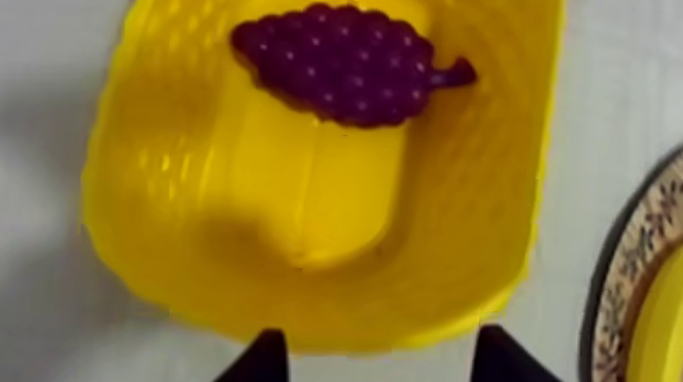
Question: What distance separates the spot at pixel (593,29) from the camera? Round it.
Answer: Approximately 35 cm.

Question: What distance separates the yellow basket at pixel (125,165) from the camera? Round it.
Answer: Approximately 24 cm.

Question: What distance separates the spot at pixel (415,97) from the camera? Round it.
Answer: Approximately 29 cm.

Question: What distance separates the spot at pixel (449,346) from the camera? Round it.
Answer: Approximately 33 cm.

